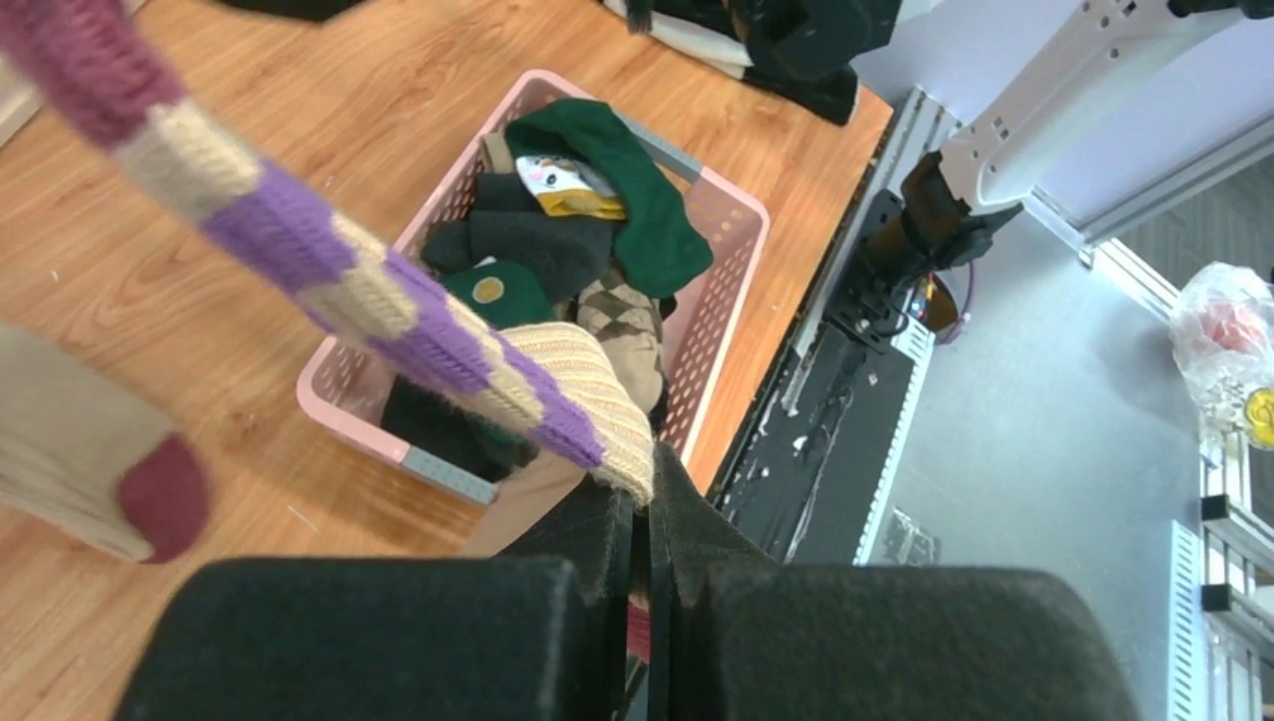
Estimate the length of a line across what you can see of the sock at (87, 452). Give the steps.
Actual size ≈ 7.5 cm
Endpoints: (52, 522), (120, 388)
Size in the image = sqrt((120 - 52)^2 + (522 - 388)^2) = 150 px
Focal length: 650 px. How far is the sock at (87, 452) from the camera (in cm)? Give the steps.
Distance = focal length * actual size / size in the image = 650 * 7.5 / 150 = 32.5 cm
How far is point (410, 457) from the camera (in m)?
0.329
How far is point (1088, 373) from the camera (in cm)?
72.7
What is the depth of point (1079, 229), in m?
0.833
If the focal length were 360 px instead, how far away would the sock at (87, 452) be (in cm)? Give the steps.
Distance = focal length * actual size / size in the image = 360 * 7.5 / 150 = 18.0 cm
